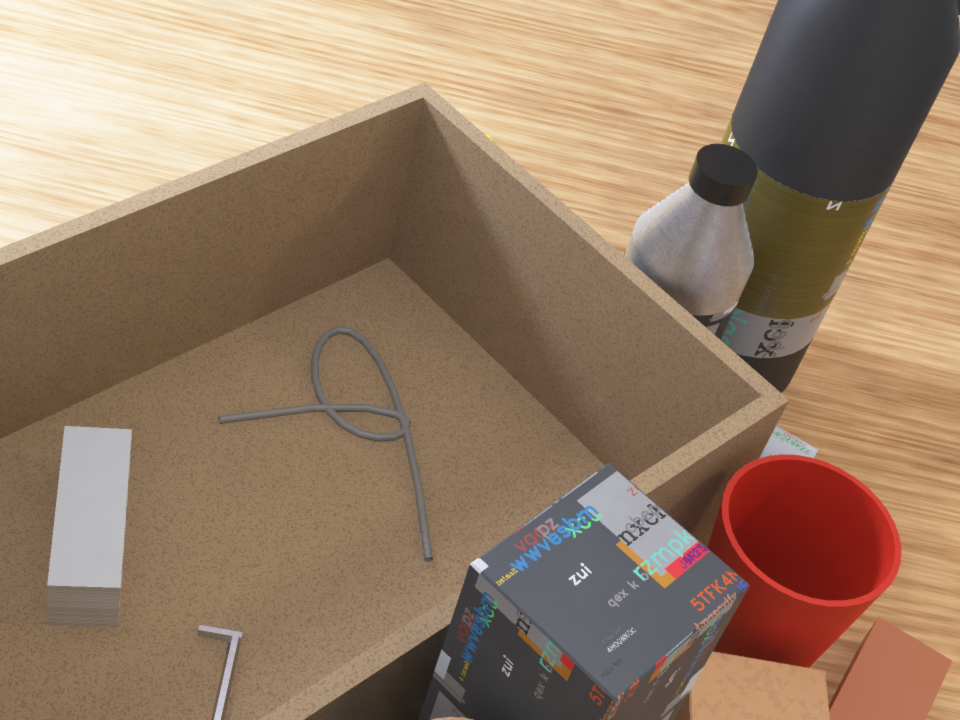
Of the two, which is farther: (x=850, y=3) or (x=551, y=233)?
(x=551, y=233)

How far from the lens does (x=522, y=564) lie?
521mm

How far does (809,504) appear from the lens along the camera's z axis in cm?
72.7

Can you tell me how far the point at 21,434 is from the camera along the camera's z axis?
0.762 metres

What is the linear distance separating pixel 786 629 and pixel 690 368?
13.4cm

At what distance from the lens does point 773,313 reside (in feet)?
2.695

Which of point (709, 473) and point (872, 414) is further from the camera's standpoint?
point (872, 414)

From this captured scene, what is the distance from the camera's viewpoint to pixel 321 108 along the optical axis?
0.980 m

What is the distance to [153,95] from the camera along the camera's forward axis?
0.956 metres

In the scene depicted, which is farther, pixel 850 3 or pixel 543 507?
pixel 543 507

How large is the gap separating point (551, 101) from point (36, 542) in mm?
474

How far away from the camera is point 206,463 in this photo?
772mm

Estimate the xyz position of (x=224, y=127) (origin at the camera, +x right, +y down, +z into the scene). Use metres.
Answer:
(-0.155, -0.141, 0.949)

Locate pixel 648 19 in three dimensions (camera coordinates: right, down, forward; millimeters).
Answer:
(121, -244, 1120)

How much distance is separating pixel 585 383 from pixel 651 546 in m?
0.275

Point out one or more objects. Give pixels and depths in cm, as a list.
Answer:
- cup [804,553]: 74.2 cm

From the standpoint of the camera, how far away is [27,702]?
0.668 meters

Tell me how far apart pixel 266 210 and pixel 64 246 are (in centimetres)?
12.0
